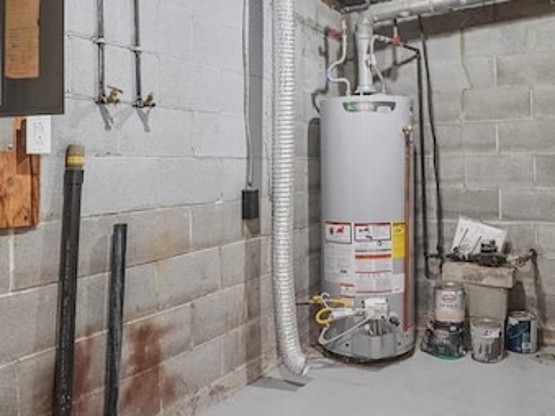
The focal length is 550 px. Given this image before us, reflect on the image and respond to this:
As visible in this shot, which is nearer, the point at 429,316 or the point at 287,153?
the point at 287,153

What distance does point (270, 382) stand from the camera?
2911 millimetres

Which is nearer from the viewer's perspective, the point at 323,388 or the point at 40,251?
the point at 40,251

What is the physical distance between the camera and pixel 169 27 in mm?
2310

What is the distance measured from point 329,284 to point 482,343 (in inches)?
35.7

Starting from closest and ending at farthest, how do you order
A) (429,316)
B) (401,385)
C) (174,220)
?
1. (174,220)
2. (401,385)
3. (429,316)

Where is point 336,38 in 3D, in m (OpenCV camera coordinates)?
(0.40, -1.15, 3.65)

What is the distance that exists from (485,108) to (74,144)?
2.55 meters

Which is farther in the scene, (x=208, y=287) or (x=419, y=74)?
(x=419, y=74)

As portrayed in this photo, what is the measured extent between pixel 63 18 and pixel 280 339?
74.4 inches

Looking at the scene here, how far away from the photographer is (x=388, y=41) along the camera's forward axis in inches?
138

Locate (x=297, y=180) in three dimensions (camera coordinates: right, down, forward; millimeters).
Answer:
(122, -167, 3313)

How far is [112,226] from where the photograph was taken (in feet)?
6.89

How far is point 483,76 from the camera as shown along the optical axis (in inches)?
134

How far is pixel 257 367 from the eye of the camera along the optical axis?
2962mm

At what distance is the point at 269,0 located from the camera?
293 cm

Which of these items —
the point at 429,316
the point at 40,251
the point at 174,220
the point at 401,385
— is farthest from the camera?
the point at 429,316

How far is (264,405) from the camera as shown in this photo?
2.65 metres

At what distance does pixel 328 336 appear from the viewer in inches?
125

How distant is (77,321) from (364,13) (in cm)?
249

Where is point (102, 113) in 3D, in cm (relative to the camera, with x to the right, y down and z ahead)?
(-63, -35, 203)

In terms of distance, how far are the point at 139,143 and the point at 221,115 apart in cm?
55

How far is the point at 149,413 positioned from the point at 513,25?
2.95 meters
